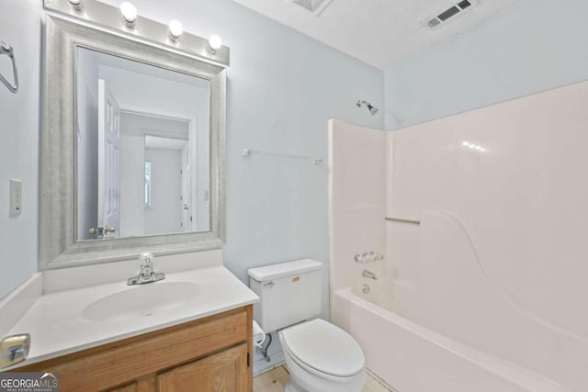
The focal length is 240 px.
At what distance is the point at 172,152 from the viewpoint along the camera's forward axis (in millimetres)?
1408

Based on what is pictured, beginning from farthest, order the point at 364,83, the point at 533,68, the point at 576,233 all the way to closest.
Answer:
the point at 364,83 → the point at 533,68 → the point at 576,233

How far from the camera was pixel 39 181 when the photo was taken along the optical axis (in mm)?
1043

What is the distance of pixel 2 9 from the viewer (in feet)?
2.55

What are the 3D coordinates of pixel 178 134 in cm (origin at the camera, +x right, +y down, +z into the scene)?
(-68, -36, 143)

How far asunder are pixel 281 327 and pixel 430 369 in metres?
0.89

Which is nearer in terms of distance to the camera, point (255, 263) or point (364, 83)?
point (255, 263)

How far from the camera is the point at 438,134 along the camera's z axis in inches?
77.3

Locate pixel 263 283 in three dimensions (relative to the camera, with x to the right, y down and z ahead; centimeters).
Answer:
(-19, 53, 149)

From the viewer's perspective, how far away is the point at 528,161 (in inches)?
59.2

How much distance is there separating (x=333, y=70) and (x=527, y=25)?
1.29m

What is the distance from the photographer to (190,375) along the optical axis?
3.01ft

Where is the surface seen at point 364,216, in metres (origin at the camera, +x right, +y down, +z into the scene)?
(0.63, 0.18, 2.18)

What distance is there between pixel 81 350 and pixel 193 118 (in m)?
1.17

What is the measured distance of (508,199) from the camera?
1.58 meters

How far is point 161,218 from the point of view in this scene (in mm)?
1354

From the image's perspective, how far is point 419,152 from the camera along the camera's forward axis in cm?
209

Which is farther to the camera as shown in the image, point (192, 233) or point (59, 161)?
point (192, 233)

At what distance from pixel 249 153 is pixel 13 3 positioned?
110 cm

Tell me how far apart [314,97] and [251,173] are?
836mm

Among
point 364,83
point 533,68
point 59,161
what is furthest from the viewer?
point 364,83

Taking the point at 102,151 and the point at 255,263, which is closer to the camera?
the point at 102,151

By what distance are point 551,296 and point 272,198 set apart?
69.3 inches
